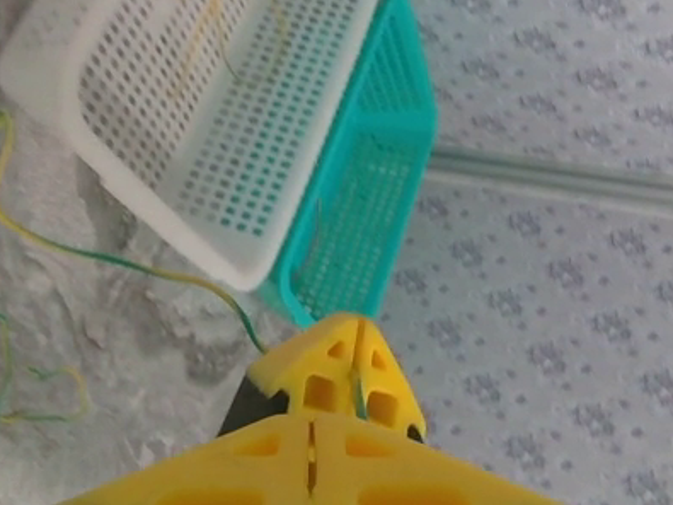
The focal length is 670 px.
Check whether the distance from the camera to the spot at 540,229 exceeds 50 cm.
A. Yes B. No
A
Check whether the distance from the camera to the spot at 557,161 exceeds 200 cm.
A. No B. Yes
A
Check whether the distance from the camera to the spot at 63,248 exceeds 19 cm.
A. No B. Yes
B
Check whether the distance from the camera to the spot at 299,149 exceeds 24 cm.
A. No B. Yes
B
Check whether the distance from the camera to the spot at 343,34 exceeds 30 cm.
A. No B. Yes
B
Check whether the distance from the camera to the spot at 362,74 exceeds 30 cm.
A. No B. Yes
B
